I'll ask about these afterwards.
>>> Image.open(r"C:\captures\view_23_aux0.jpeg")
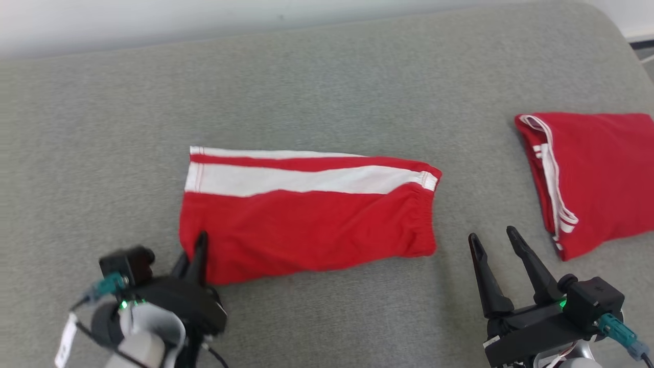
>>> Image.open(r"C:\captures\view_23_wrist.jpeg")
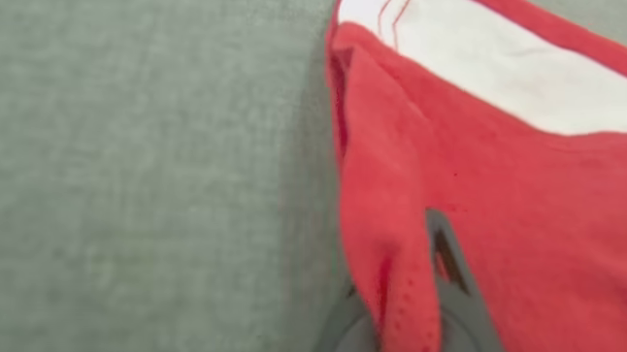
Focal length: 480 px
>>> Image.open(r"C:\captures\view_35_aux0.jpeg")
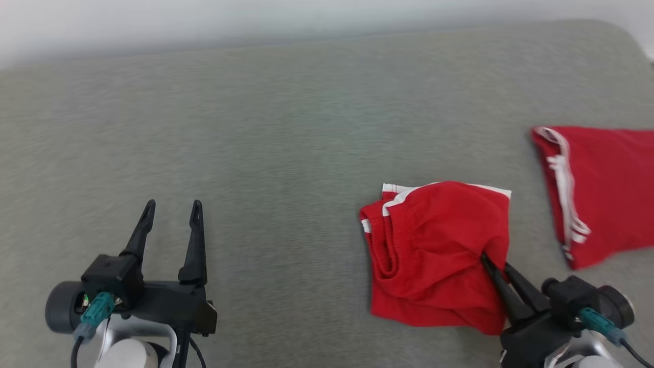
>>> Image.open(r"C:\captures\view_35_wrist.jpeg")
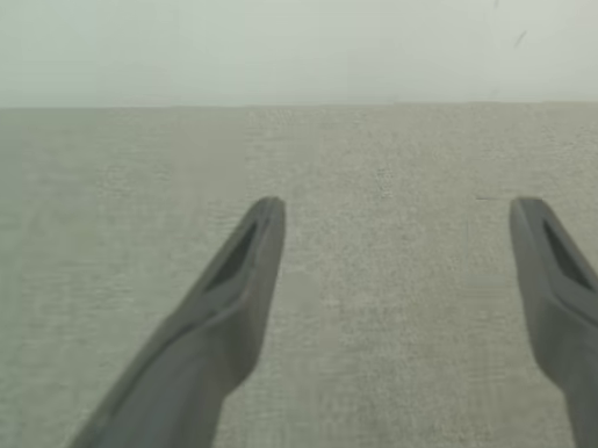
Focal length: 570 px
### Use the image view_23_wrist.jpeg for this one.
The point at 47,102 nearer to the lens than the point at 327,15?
yes

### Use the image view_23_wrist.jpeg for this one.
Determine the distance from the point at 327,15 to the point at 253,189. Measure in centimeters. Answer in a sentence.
The point at 327,15 and the point at 253,189 are 6.7 cm apart.

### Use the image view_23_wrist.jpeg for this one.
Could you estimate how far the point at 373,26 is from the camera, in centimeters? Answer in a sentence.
The depth of the point at 373,26 is 14.5 cm.

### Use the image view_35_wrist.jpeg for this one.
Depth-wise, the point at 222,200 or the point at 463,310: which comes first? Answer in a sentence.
Of the point at 222,200 and the point at 463,310, the one in front from the camera's view is the point at 463,310.

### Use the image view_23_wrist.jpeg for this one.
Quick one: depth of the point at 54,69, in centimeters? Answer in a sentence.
Relative to the camera, the point at 54,69 sits at a depth of 11.5 cm.

